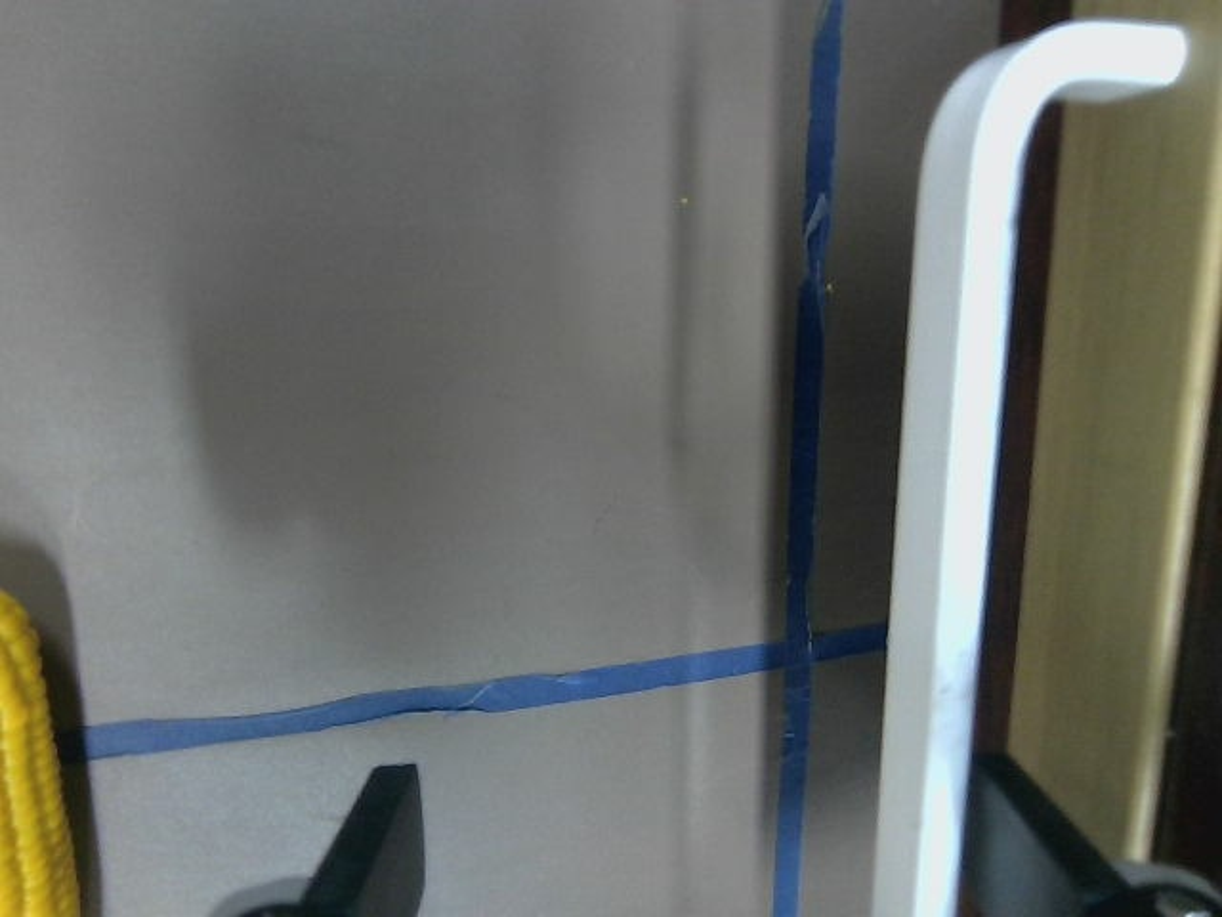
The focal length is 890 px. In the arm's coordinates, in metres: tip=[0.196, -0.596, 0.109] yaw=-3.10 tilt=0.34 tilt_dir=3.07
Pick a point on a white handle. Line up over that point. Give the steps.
White handle: pixel (1093, 62)
Going straight down, the gripper lands at: (533, 598)
Error right in the picture ≈ 0.047 m
Error up in the picture ≈ 0.117 m
Picture right, in the arm's axes = (cos(yaw), sin(yaw)) = (cos(-3.10), sin(-3.10)) = (-0.999, -0.042)
Picture up, in the arm's axes = (-sin(yaw), cos(yaw)) = (0.042, -0.999)
Move = error right × picture right + error up × picture up = 0.047 × (-0.999, -0.042) + 0.117 × (0.042, -0.999) = (-0.042, -0.119) m
Goal = tip + move = (0.196, -0.596) + (-0.042, -0.119) = (0.154, -0.715) m
Distance to move = √((-0.042)² + (-0.119)²) = 0.126 m
Lined up already (within 0.02 m)? 0.126 ≥ 0.02, so no
